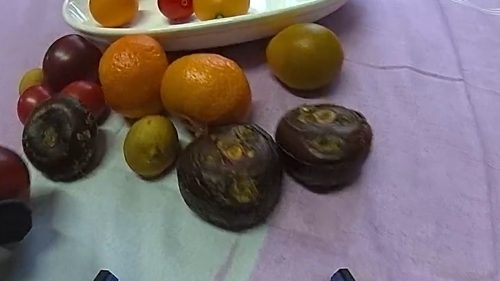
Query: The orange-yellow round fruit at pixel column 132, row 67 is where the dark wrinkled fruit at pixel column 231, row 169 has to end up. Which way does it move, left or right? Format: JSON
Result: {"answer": "left"}
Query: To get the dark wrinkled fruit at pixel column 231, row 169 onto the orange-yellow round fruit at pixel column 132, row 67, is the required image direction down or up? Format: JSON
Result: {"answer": "up"}
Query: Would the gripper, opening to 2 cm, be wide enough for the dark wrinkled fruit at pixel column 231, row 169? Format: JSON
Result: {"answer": false}
